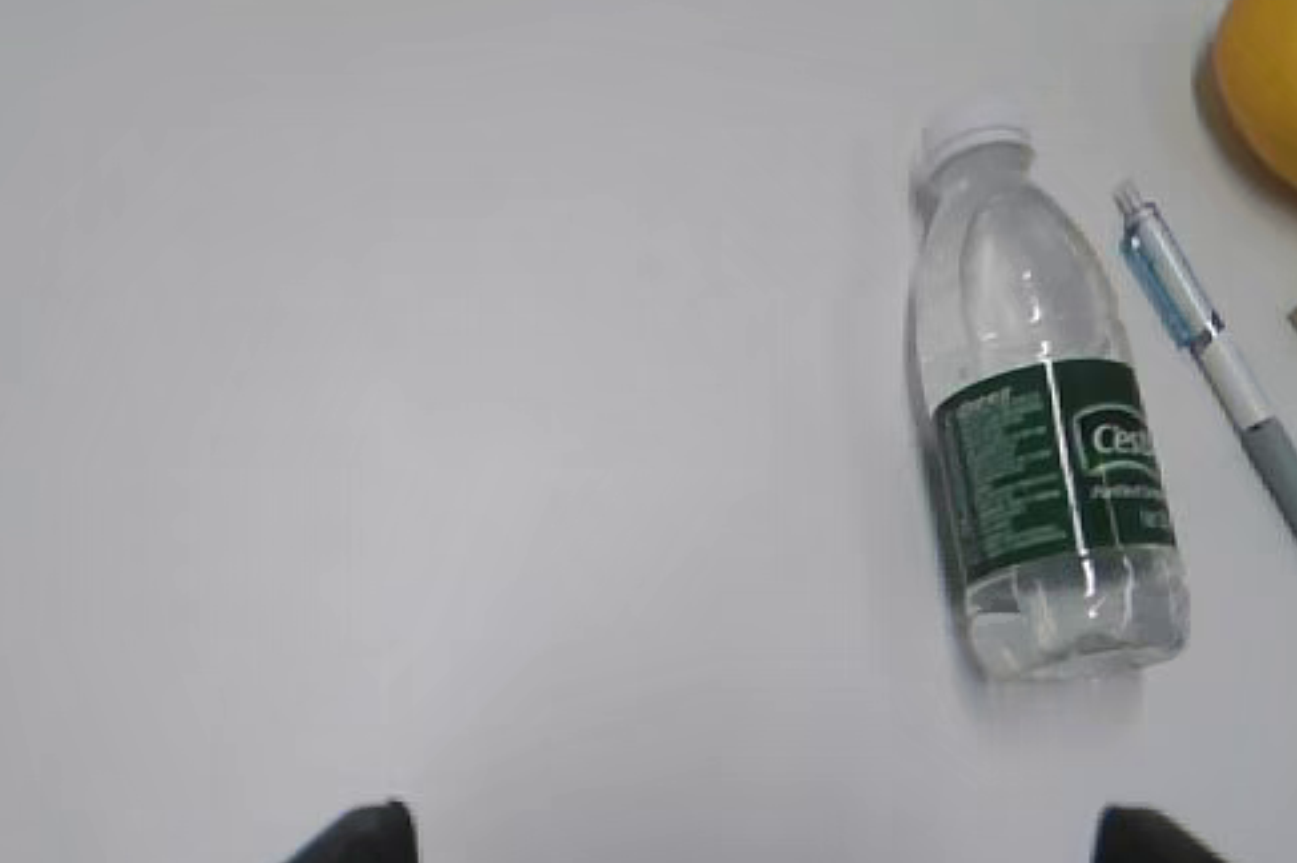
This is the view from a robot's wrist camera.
<question>Measure the bottle at 1055,515 for me, longest side. Roughly is fine.</question>
<answer>17 centimeters</answer>
<question>Find the true width of the bottle at 1055,515. Roughly is fine.</question>
<answer>6 centimeters</answer>
<question>How far off is the bottle at 1055,515 from whoever took this picture? Roughly is fine.</question>
<answer>35 centimeters</answer>
